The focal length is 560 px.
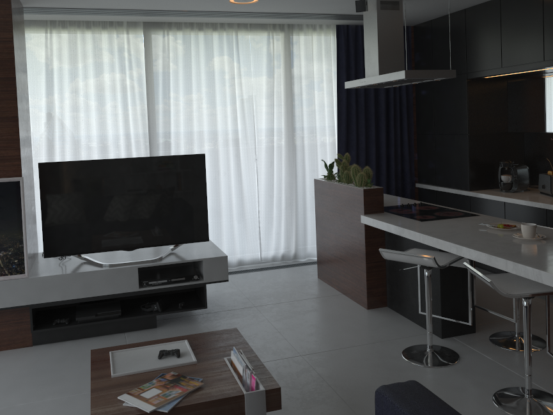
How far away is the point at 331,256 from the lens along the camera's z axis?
5188mm

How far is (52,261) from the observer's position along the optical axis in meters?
4.44

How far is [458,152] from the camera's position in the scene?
571 centimetres

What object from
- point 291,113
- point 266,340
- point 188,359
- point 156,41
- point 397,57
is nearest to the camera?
point 188,359

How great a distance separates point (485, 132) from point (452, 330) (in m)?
2.43

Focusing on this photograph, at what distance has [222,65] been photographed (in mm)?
5715

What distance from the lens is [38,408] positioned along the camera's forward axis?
320 centimetres

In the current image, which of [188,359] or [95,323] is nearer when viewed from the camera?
[188,359]

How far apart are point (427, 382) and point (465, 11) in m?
3.67

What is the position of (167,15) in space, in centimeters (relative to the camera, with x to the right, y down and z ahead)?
(-101, -177, 505)

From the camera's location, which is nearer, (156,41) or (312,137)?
(156,41)

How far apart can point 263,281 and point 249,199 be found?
0.94 metres

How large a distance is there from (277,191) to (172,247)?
5.85ft

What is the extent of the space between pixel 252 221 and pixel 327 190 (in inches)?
47.6

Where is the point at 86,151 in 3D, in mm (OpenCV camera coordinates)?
(-1850, -541, 5463)

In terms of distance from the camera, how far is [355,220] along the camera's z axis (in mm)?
4646

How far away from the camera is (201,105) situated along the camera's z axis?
5718 millimetres

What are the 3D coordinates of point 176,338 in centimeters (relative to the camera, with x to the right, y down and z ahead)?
(-55, 72, 320)

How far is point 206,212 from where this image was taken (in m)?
4.52

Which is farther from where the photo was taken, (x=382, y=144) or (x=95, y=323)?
(x=382, y=144)

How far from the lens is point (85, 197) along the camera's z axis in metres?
4.22

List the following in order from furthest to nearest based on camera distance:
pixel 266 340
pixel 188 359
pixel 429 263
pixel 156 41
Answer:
pixel 156 41 > pixel 266 340 > pixel 429 263 > pixel 188 359

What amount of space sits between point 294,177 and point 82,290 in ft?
8.91
